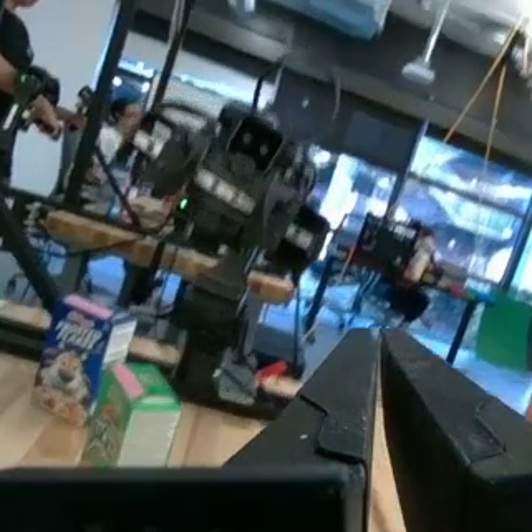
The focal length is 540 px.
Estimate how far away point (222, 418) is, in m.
0.692
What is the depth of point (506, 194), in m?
4.594
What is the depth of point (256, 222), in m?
0.438
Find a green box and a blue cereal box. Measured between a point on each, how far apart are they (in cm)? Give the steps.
Green box: at (135, 416), depth ≈ 39.5 cm
Blue cereal box: at (91, 332), depth ≈ 55.1 cm
Difference in the image plane ≈ 11.1 cm
Depth difference = 55.1 - 39.5 = 15.6 cm
Distance = √(difference in the image plane² + depth difference²) = √(11.1² + 15.6²) = 19.1 cm
